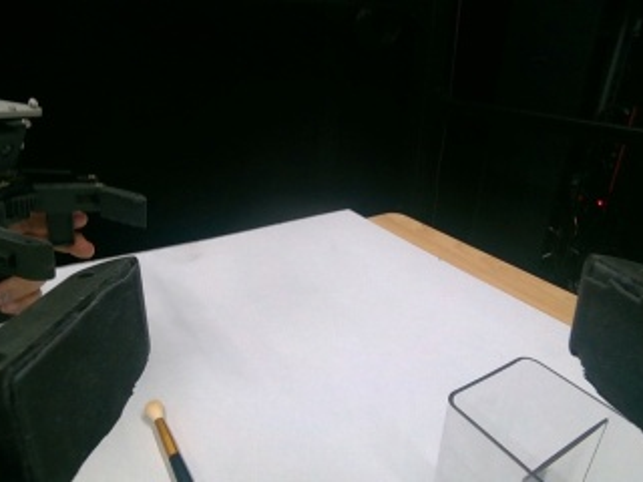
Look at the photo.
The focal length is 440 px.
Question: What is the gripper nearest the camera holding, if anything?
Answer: Nothing, its jaws are open

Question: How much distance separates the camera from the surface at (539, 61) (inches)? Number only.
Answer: 53.6

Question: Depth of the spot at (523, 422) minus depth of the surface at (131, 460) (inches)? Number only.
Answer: -1.9

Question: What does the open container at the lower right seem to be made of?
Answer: It seems to be made of clear plastic.

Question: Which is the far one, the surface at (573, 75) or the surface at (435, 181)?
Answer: surface at (435, 181)

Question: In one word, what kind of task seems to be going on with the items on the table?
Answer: Tidying

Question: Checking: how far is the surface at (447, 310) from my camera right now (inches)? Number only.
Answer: 17.6

